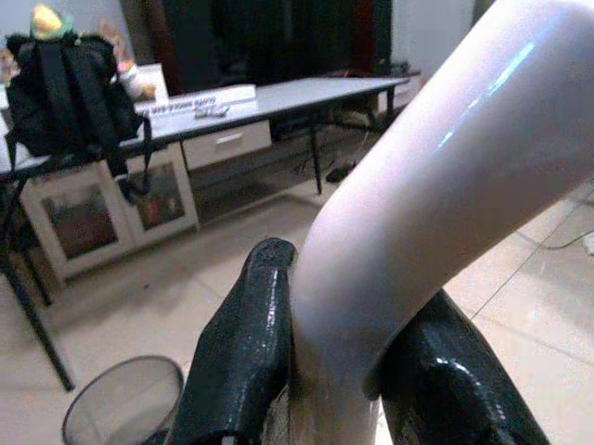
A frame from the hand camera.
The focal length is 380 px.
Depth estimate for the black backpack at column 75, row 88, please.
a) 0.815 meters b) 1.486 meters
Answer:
a) 0.815 meters
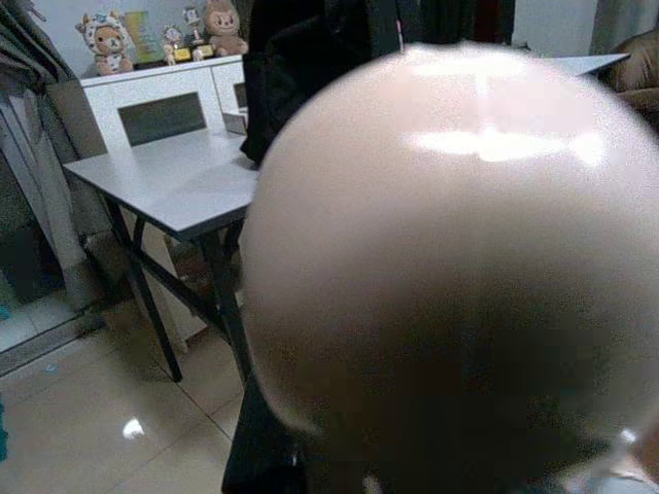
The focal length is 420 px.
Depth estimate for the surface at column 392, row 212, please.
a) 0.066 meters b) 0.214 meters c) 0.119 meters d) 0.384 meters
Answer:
a) 0.066 meters
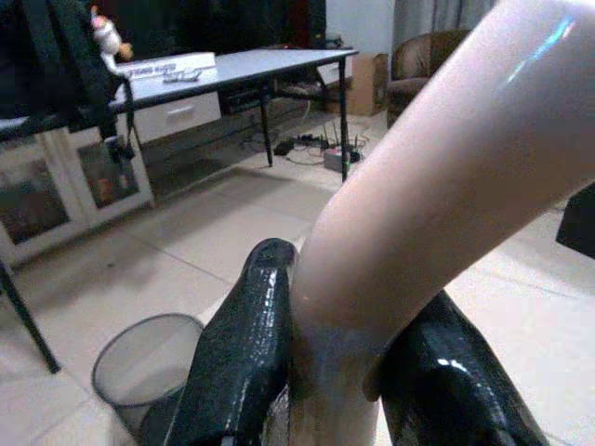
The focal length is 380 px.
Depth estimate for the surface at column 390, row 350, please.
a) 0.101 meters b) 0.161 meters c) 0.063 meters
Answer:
c) 0.063 meters
